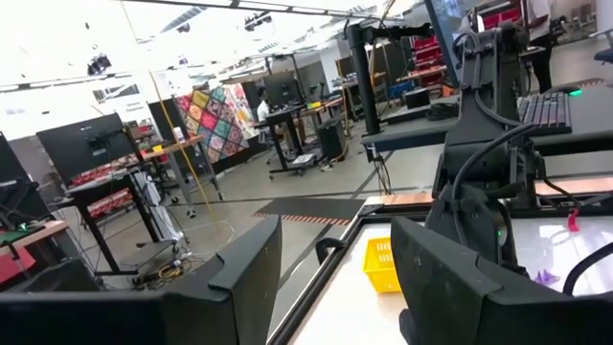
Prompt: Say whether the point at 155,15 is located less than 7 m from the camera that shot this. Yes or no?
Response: Yes

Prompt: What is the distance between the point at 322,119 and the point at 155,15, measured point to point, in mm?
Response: 2949 mm

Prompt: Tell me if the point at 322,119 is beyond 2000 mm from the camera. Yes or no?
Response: Yes

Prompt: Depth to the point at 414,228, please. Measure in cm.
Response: 9.4 cm

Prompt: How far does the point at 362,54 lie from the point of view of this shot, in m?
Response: 1.087 m

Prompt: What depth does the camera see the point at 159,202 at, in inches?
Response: 123.3 in

